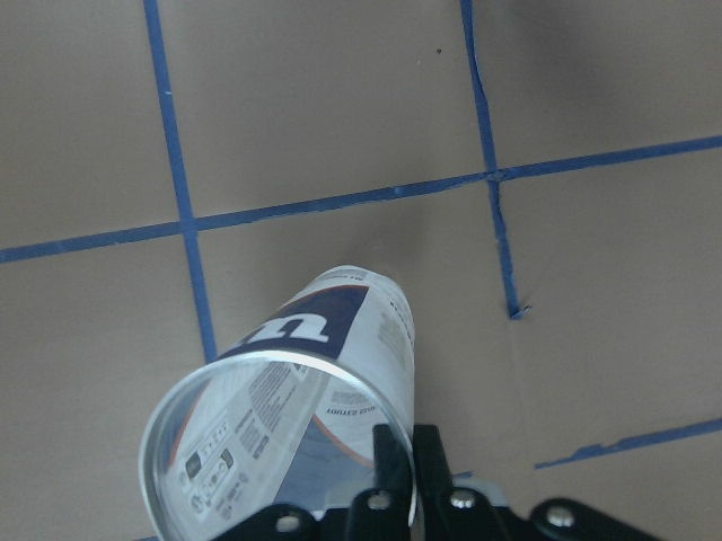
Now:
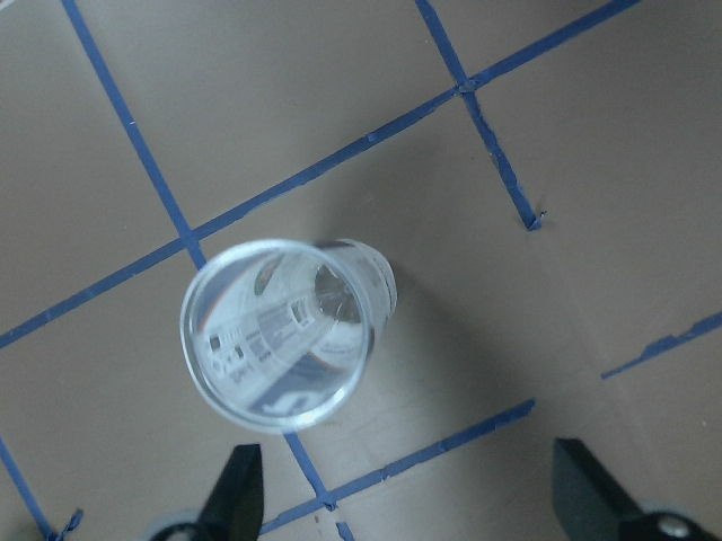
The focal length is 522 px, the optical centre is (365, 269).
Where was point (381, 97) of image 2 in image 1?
[418, 158]
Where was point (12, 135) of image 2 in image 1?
[32, 59]
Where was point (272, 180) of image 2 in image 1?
[292, 198]
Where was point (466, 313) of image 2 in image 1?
[433, 378]
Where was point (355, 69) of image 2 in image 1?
[403, 124]
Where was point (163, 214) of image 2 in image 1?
[169, 193]
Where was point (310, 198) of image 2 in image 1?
[323, 227]
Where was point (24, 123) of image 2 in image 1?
[49, 52]
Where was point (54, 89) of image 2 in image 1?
[96, 31]
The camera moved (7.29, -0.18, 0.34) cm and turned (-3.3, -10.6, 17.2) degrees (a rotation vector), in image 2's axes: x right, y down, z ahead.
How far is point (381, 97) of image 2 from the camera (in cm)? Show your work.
Match in image 1: (418, 158)
Lens distortion: small
Corrected for the turn = (418, 158) rotated by (3.3, 10.6, -17.2) degrees = (477, 96)
Parallax in x = 477 - 381 = 96 px
Pixels from centre = 477 - 365 = 112 px
Depth = (focal length * move right - pixels from centre * move ahead) / parallax = (522 * 7.29 - 112 * 0.34) / 96 = (3805.38 - 38.08) / 96 = 3767.3 / 96 = 39.2 cm
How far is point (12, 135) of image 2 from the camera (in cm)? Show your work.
Match in image 1: (32, 59)
Lens distortion: small
Corrected for the turn = (32, 59) rotated by (3.3, 10.6, -17.2) degrees = (103, 133)
Parallax in x = 103 - 12 = 91 px
Pixels from centre = 103 - 365 = -262 px
Depth = (focal length * move right - pixels from centre * move ahead) / parallax = (522 * 7.29 - (-262) * 0.34) / 91 = (3805.38 - (-89.08)) / 91 = 3894.46 / 91 = 42.8 cm
